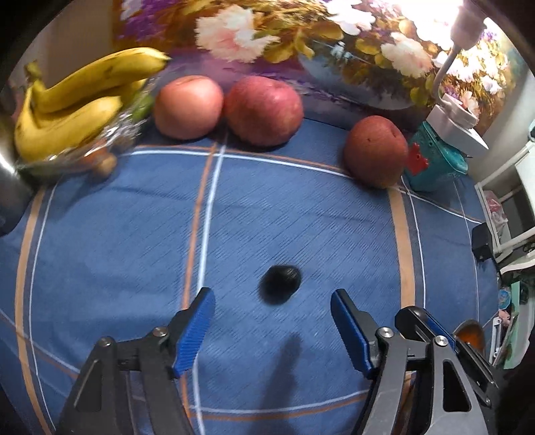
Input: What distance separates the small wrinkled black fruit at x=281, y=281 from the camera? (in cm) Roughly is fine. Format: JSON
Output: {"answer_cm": 14}
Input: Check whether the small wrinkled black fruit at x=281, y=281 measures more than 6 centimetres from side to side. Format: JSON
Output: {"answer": false}
